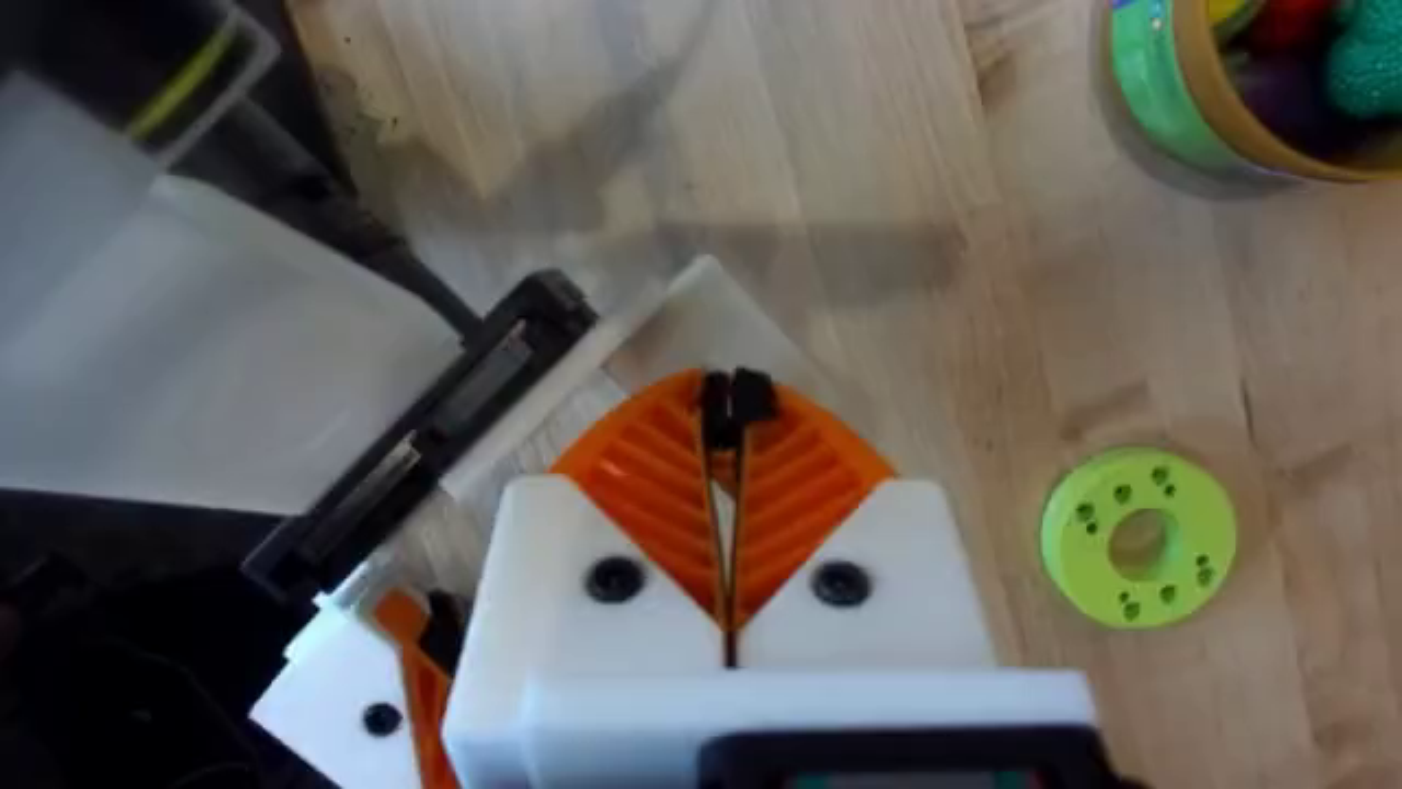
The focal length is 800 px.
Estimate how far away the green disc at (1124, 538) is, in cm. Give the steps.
Real size ≈ 8.8 cm
Opposite edges: (1041, 538), (1234, 538)
Size in pixels = 1234 - 1041 = 193 px
Depth = focal length * real size / size in pixels = 800 * 8.8 / 193 = 36.5 cm
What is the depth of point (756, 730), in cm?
10.1
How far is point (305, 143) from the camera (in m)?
0.372
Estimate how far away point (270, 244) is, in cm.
14.0
